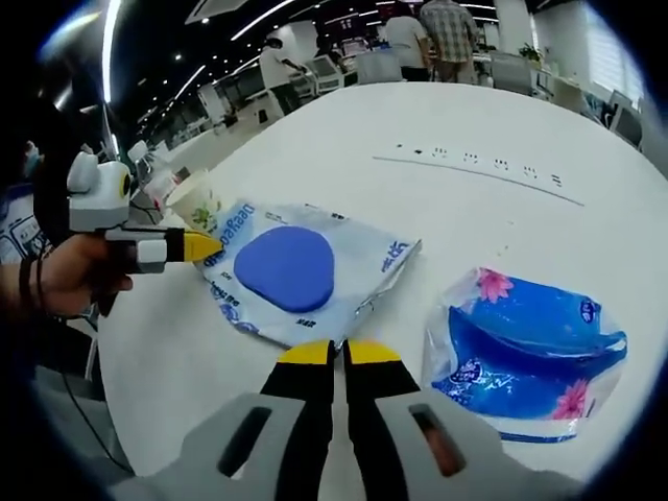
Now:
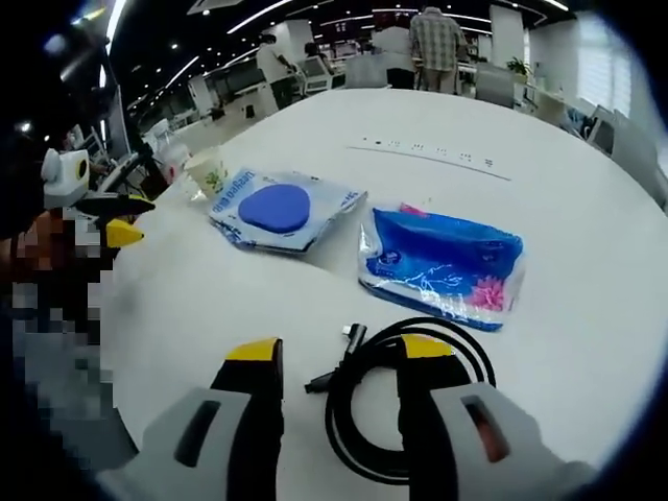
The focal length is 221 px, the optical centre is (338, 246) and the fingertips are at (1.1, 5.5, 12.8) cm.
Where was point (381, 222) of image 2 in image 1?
[457, 323]
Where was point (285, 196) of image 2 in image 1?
[297, 248]
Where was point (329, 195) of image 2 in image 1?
[362, 247]
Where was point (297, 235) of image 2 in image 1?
[321, 323]
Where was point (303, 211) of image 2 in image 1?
[325, 277]
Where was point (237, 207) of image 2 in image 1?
[233, 260]
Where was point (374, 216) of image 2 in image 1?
[448, 316]
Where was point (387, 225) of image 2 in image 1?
[466, 328]
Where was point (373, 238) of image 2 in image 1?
[445, 349]
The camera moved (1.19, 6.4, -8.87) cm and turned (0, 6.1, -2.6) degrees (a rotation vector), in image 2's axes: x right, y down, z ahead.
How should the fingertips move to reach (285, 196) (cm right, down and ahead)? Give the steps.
Match in image 1: (297, 248)
Lens distortion: small
Corrected for the turn = (297, 248) rotated by (0, -6.1, 2.6) degrees = (272, 246)
Shift in y = 246 - 196 = 50 px
Pixels from centre = 246 - 246 = 0 px
Depth = (focal length * move down - pixels from centre * move ahead) / shift = (221 * 6.4 - 0 * (-8.87)) / 50 = (1414.4 - 0) / 50 = 1414.4 / 50 = 28.3 cm
Right of the camera ≈ -7.0 cm
Down from the camera ≈ -6.6 cm
From the fingertips = (right, down, depth) - fingertips = (-7.0, -6.6, 28.3) - (1.1, 5.5, 12.8) = (-8.1, -12.1, 15.5) cm
Between the fingers? no
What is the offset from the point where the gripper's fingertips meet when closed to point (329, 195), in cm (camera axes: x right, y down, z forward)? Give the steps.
Match in image 1: (362, 247)
Lens distortion: small
Corrected for the turn = (362, 247) rotated by (0, -6.1, 2.6) degrees = (338, 248)
Shift in y = 248 - 195 = 53 px
Pixels from centre = 248 - 246 = 2 px
Depth = (focal length * move down - pixels from centre * move ahead) / shift = (221 * 6.4 - 2 * (-8.87)) / 53 = (1414.4 - (-17.74)) / 53 = 1432.14 / 53 = 27.0 cm
Right of the camera = (x - centre x) * depth / focal length = (329 - 338) * 27.0 / 221 = -1.1 cm
Down from the camera = (y - centre y) * depth / focal length = (195 - 246) * 27.0 / 221 = -6.2 cm
From the fingertips = (right, down, depth) - fingertips = (-1.1, -6.2, 27.0) - (1.1, 5.5, 12.8) = (-2.2, -11.7, 14.2) cm
Between the fingers? no
